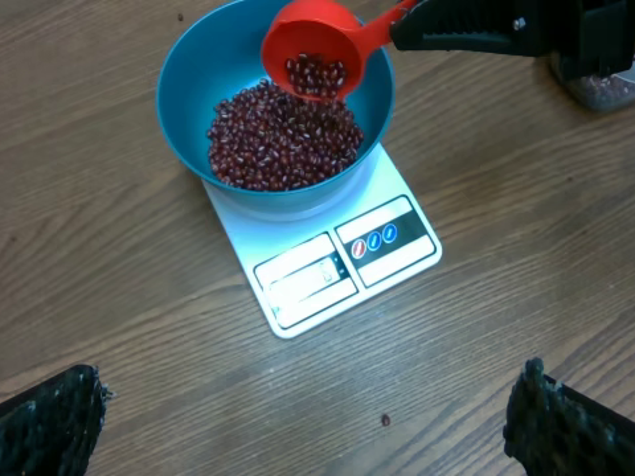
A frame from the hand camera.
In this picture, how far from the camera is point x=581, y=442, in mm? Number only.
74
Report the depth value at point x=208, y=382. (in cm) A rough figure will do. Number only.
34
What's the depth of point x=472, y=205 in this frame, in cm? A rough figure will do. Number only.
38
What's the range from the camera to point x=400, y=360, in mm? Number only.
339
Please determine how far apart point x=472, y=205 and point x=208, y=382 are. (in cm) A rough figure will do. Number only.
27
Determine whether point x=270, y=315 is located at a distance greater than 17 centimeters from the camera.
yep
